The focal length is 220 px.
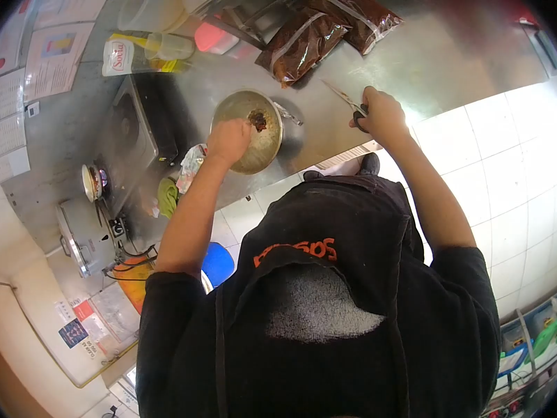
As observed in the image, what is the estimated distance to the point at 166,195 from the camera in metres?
0.692

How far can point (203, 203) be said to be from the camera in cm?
35.8

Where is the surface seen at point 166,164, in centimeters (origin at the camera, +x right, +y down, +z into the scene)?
(-39.3, -16.0, 67.0)

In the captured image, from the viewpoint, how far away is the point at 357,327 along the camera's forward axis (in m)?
0.162

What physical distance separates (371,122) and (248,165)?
29.3 cm

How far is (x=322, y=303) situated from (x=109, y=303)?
310.2cm

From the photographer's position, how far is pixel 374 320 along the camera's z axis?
0.530 feet

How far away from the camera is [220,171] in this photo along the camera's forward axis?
38.3cm

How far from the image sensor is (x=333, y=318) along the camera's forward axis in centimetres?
17.8

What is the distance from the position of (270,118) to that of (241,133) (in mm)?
118

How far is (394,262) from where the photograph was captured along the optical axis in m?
0.178

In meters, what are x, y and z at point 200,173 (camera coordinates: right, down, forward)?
(-0.145, -0.068, 0.382)

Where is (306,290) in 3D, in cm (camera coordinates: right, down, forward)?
(3.0, 8.5, 21.2)

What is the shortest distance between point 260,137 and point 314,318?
44.6cm

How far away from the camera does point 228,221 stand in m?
1.771

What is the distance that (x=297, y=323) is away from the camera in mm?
180

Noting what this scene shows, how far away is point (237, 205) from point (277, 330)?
1.508 metres

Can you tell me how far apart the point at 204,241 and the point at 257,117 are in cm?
33.1
